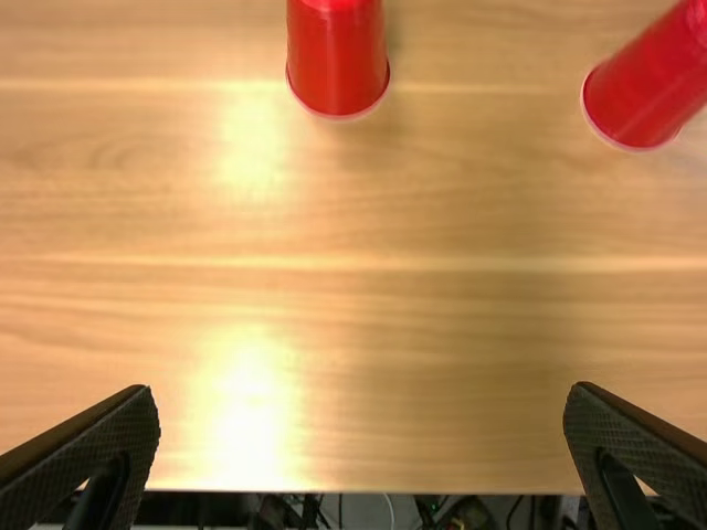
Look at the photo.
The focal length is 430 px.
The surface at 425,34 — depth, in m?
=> 0.401
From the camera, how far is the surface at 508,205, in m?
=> 0.373
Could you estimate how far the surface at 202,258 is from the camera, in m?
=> 0.360
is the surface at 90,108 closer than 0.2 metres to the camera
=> nope
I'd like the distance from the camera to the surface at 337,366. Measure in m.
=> 0.347
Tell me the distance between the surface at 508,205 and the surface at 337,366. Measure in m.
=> 0.199
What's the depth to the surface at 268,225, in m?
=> 0.366
